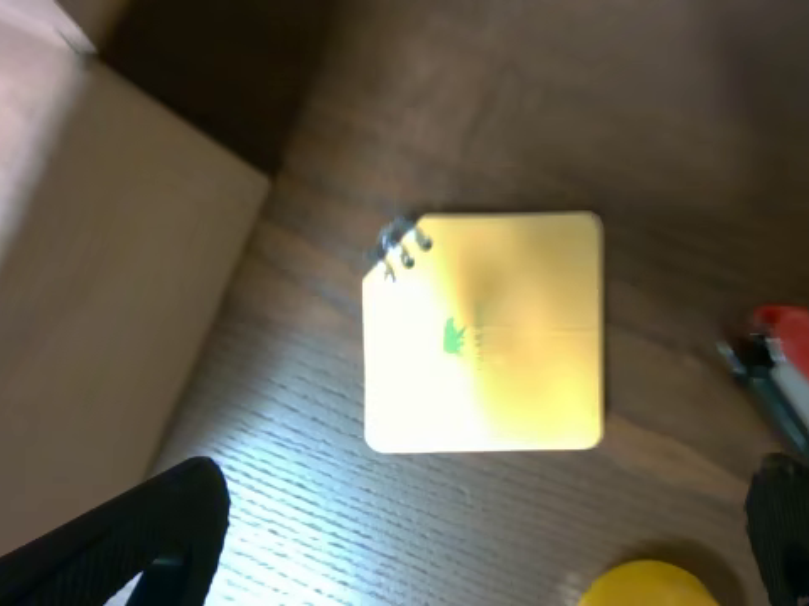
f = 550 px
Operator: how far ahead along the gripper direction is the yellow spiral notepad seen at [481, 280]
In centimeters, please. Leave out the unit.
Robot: 10.5
